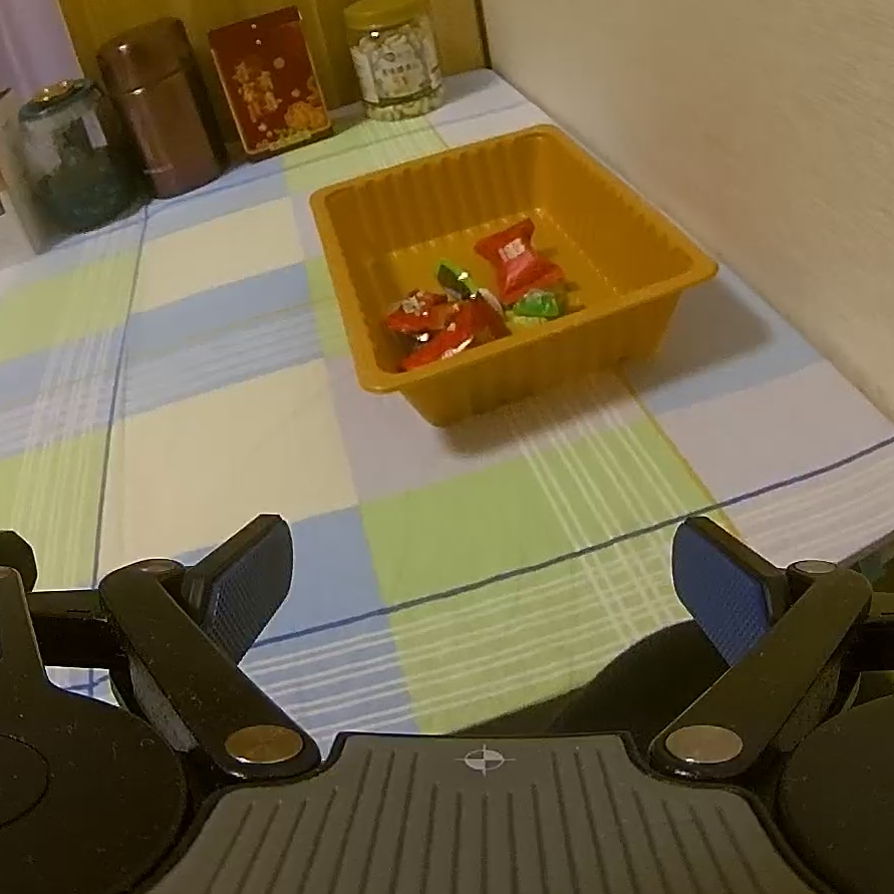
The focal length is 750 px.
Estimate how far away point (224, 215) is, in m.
0.744
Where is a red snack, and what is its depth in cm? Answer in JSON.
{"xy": [521, 267], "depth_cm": 52.3}
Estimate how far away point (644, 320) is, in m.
0.429
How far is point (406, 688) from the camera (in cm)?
31.8
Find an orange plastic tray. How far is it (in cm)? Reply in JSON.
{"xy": [386, 227], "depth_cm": 60.5}
